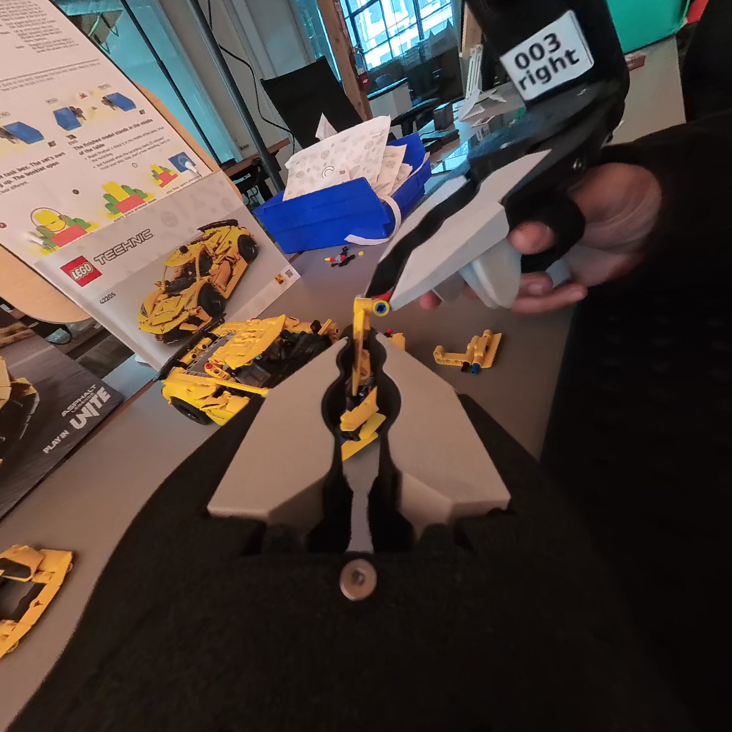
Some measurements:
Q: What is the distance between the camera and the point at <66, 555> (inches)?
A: 10.2 inches.
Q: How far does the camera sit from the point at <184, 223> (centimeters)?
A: 42.3 centimeters.
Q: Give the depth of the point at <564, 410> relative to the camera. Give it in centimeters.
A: 18.5 centimeters.
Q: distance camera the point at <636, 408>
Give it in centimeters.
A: 16.6 centimeters.
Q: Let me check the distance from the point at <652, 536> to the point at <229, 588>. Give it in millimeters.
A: 166 millimeters.
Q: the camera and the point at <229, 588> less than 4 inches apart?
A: Yes.
